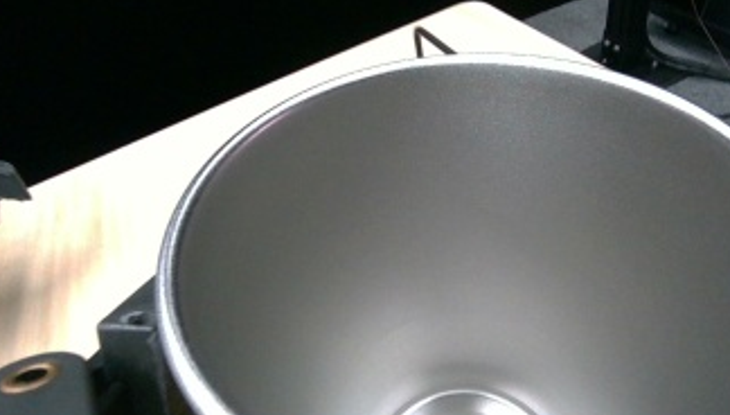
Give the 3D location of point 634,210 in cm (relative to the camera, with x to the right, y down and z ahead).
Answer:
(4.6, 0.1, 7.9)

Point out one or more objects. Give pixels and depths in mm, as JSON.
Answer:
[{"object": "cup", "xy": [492, 280], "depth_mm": 106}]

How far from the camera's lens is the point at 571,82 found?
0.256 ft

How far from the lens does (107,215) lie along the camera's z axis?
40.9 cm

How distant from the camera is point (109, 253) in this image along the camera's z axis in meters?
0.38

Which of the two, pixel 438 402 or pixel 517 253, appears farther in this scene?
pixel 438 402

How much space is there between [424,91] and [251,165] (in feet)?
0.11

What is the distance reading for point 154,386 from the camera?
2.49 inches

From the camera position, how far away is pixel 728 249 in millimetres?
63

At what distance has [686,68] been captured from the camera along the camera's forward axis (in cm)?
131.6

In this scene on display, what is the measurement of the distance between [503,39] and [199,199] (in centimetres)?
44.0

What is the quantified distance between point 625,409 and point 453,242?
0.04 metres

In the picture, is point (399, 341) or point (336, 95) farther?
point (399, 341)

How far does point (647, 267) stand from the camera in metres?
0.08

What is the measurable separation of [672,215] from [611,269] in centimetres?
1.7

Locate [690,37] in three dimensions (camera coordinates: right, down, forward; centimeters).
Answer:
(95.0, -49.7, 135.0)

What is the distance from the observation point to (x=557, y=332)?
0.10 meters

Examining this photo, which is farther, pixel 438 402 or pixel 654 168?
pixel 438 402
